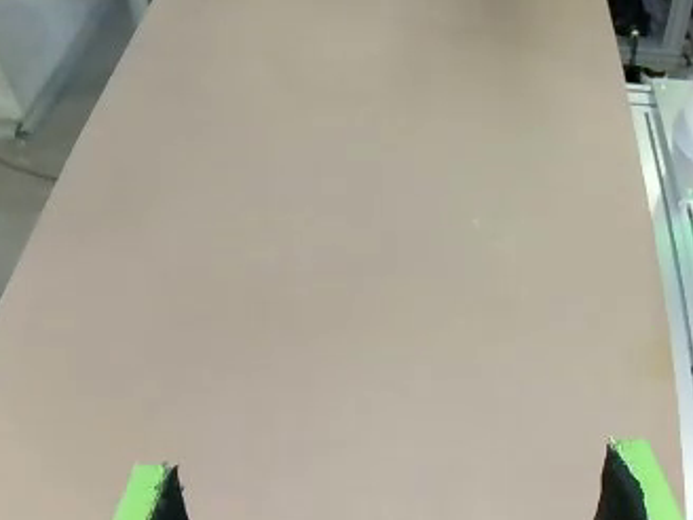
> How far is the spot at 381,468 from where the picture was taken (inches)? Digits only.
21.8
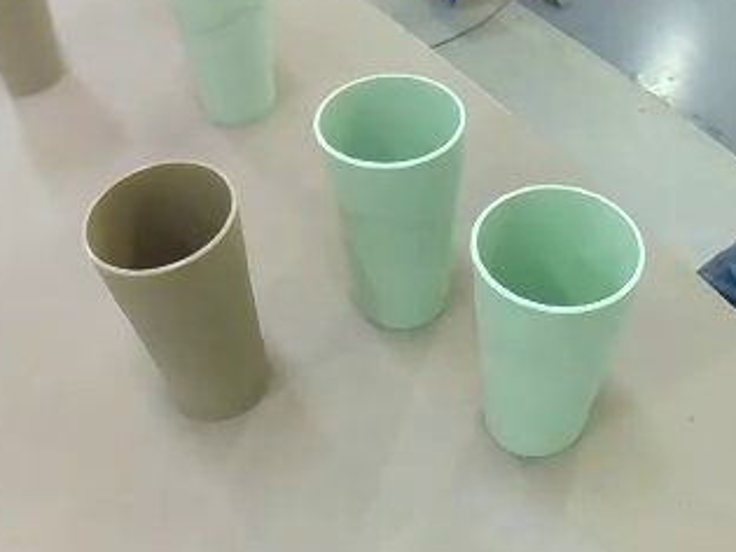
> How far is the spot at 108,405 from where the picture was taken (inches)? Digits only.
22.2
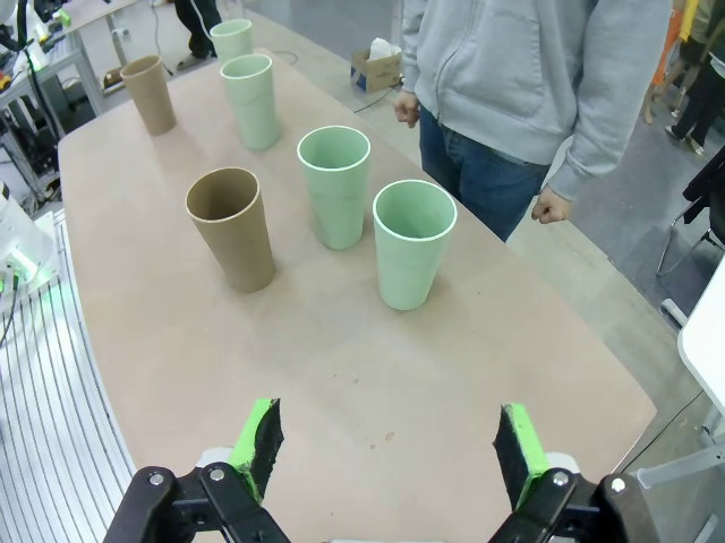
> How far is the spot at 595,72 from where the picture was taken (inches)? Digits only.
18.8
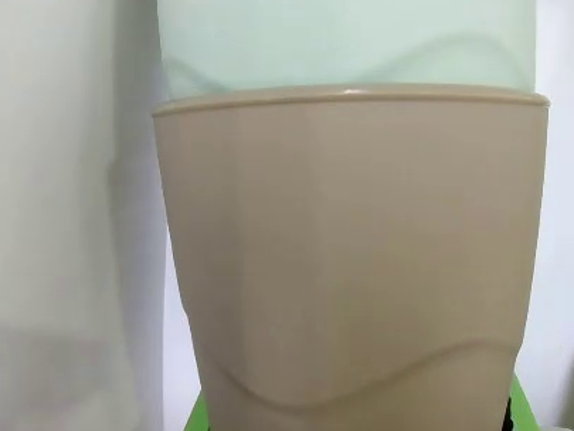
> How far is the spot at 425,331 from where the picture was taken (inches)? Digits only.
2.9
